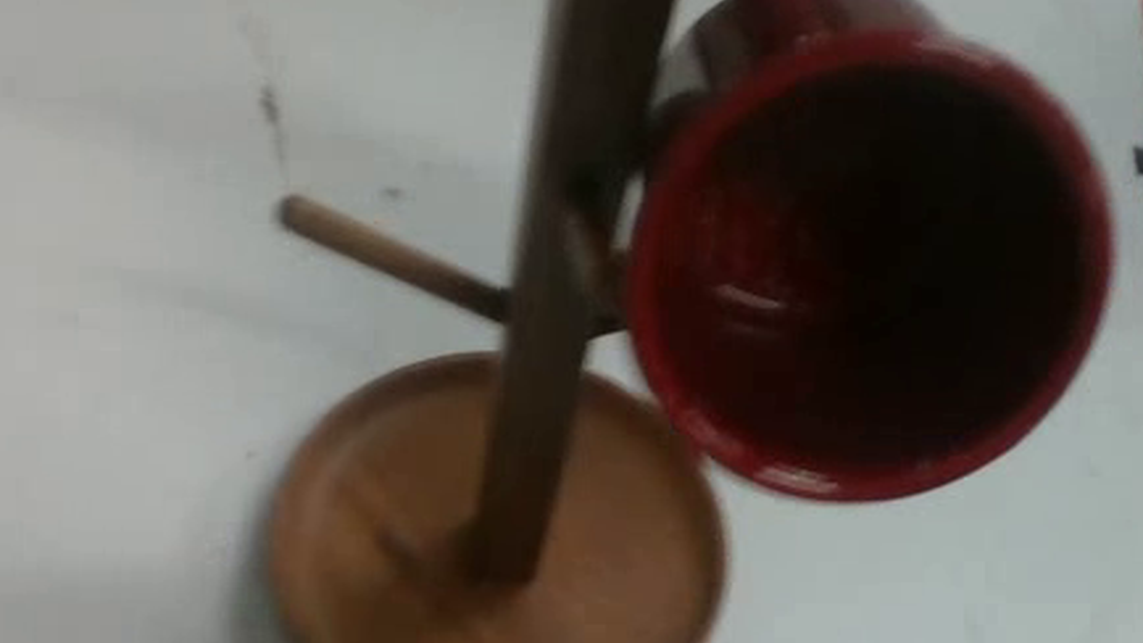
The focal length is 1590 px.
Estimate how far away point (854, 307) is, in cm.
40.4
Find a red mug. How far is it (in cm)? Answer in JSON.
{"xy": [867, 275], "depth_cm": 40.2}
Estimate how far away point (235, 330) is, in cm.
56.6
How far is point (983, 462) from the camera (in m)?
0.341
